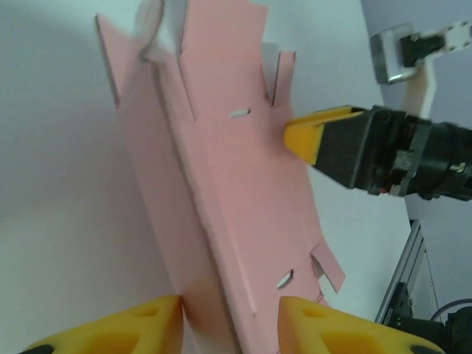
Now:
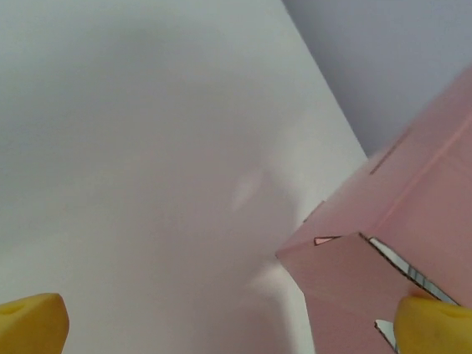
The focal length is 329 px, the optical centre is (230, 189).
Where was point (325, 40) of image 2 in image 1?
[375, 2]
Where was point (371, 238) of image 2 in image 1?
moved
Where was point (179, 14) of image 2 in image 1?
out of view
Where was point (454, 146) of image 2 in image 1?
moved
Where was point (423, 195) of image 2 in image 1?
moved
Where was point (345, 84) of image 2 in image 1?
hidden
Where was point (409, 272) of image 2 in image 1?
moved
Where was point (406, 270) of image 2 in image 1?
moved
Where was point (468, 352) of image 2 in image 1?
on the gripper
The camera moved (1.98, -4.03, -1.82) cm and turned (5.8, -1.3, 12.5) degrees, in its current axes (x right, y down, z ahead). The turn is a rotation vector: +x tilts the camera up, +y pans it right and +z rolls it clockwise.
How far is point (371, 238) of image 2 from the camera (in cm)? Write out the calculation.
Match in image 1: it moved, so can't triangulate
Estimated depth: about 10.1 cm
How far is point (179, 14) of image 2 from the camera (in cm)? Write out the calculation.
Match in image 1: out of view, so can't triangulate
Estimated depth: about 36.2 cm
